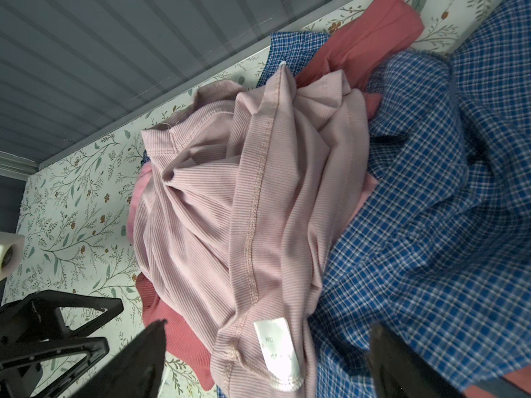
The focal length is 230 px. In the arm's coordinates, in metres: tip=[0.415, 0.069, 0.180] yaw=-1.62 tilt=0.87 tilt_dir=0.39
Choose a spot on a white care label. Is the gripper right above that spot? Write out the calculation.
White care label: pixel (278, 352)
Going straight down, the gripper lands at: (311, 314)
Gap right in the image ≈ -0.018 m
Gap up in the image ≈ -0.020 m
Image right, in the arm's axes = (cos(yaw), sin(yaw)) = (cos(-1.62), sin(-1.62)) = (-0.049, -0.999)
Image up, in the arm's axes = (-sin(yaw), cos(yaw)) = (0.999, -0.049)
Move = gap right × image right + gap up × image up = -0.018 × (-0.049, -0.999) + (-0.020) × (0.999, -0.049) = (-0.019, 0.019) m
Target = tip + move = (0.415, 0.069) + (-0.019, 0.019) = (0.396, 0.088) m
Length of the move = √((-0.019)² + 0.019²) = 0.027 m
Lined up (within 0.02 m)? 0.027 ≥ 0.02, so no
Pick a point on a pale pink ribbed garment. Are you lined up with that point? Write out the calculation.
Pale pink ribbed garment: pixel (251, 195)
Going straight down, the gripper lands at: (311, 314)
Gap right in the image ≈ -0.033 m
Gap up in the image ≈ 0.072 m
Image right, in the arm's axes = (cos(yaw), sin(yaw)) = (cos(-1.62), sin(-1.62)) = (-0.049, -0.999)
Image up, in the arm's axes = (-sin(yaw), cos(yaw)) = (0.999, -0.049)
Move = gap right × image right + gap up × image up = -0.033 × (-0.049, -0.999) + 0.072 × (0.999, -0.049) = (0.074, 0.029) m
Target = tip + move = (0.415, 0.069) + (0.074, 0.029) = (0.489, 0.098) m
Length of the move = √(0.074² + 0.029²) = 0.079 m
Lined up (within 0.02 m)? 0.079 ≥ 0.02, so no
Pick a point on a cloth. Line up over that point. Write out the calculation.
Cloth: pixel (191, 356)
Going straight down, the gripper lands at: (311, 314)
Gap right in the image ≈ -0.122 m
Gap up in the image ≈ -0.044 m
Image right, in the arm's axes = (cos(yaw), sin(yaw)) = (cos(-1.62), sin(-1.62)) = (-0.049, -0.999)
Image up, in the arm's axes = (-sin(yaw), cos(yaw)) = (0.999, -0.049)
Move = gap right × image right + gap up × image up = -0.122 × (-0.049, -0.999) + (-0.044) × (0.999, -0.049) = (-0.038, 0.124) m
Target = tip + move = (0.415, 0.069) + (-0.038, 0.124) = (0.377, 0.193) m
Length of the move = √((-0.038)² + 0.124²) = 0.130 m
Lined up already (within 0.02 m)? 0.130 ≥ 0.02, so no
